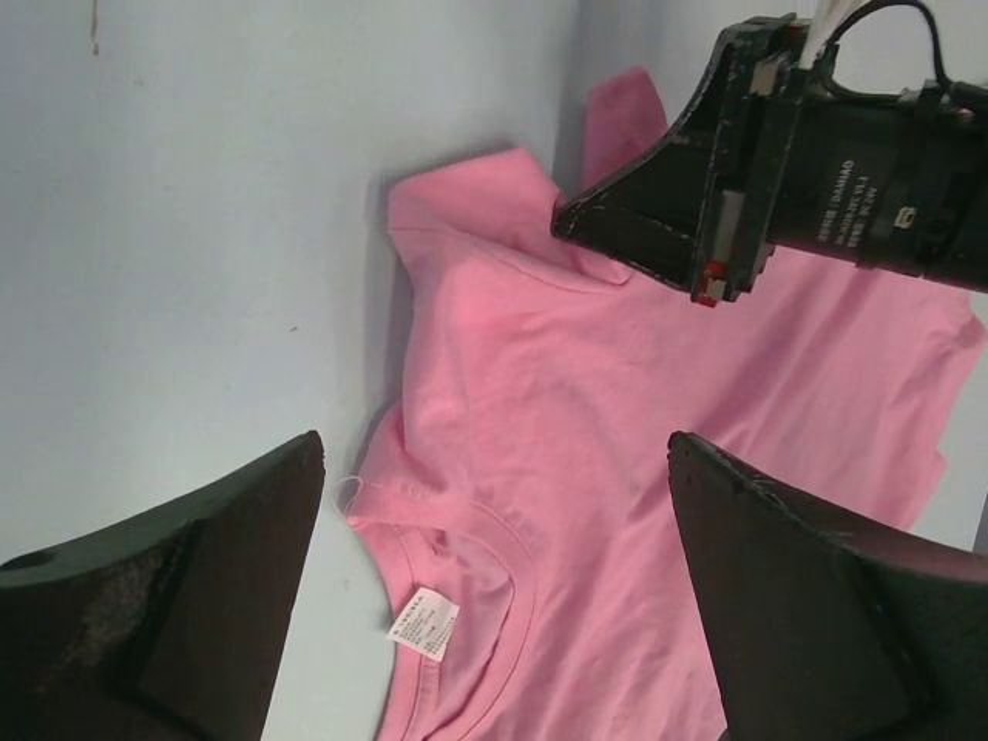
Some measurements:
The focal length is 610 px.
gripper right or left of the small white label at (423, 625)?
A. left
B. right
B
Hey, how would you shift the pink shirt at (513, 497) so it ends up where the small white label at (423, 625) is? Use the camera's left/right, up/down and forward/back.
A. left by 4.6 cm, then down by 6.2 cm, then back by 1.5 cm
B. right by 4.6 cm, then up by 6.2 cm, then back by 1.5 cm
C. left by 4.6 cm, then up by 6.2 cm, then back by 1.5 cm
D. right by 4.6 cm, then down by 6.2 cm, then back by 1.5 cm
A
